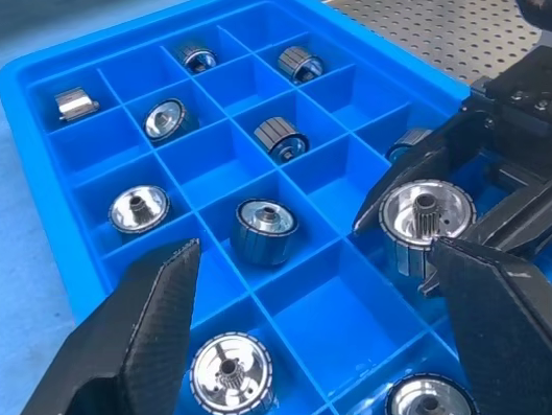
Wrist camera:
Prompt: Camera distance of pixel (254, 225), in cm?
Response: It's 21.3 cm away.

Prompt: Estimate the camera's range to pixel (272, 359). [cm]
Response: About 18.9 cm from the camera.

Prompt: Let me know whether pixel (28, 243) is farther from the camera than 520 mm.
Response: No.

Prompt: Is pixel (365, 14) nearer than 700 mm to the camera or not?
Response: Yes.

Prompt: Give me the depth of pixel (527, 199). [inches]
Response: Around 6.0 in.

